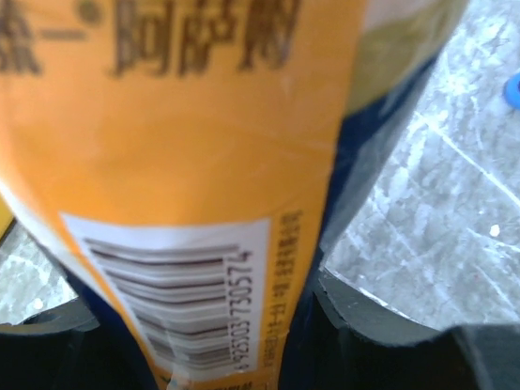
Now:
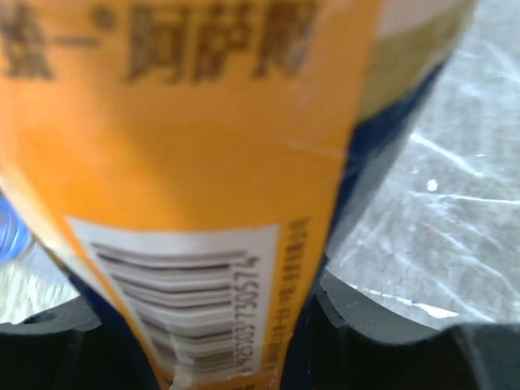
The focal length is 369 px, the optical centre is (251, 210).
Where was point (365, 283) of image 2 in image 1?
[396, 303]
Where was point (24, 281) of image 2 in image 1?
hidden
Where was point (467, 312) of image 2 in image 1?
hidden
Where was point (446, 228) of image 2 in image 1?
[495, 277]
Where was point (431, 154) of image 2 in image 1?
[503, 200]
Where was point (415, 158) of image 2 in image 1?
[485, 199]
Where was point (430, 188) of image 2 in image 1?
[491, 233]
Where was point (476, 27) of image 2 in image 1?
out of view
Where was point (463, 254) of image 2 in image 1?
[505, 307]
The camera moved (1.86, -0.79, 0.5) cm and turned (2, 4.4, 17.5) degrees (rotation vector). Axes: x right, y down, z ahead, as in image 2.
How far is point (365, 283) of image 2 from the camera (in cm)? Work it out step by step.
In image 1: (396, 303)
Lens distortion: small
Without the rotation = (396, 303) rotated by (-2, -4.4, -17.5) degrees = (388, 271)
Disparity in x = 388 - 365 = 23 px
Pixels from centre = 388 - 251 = 137 px
Depth = (focal length × move right - pixels from centre × move ahead) / disparity = (369 × 1.86 - 137 × 0.5) / 23 = (686.34 - 68.5) / 23 = 617.84 / 23 = 26.9 cm
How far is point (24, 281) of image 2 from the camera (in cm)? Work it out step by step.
In image 1: hidden, so can't triangulate
Depth by eye ≈ 36.0 cm
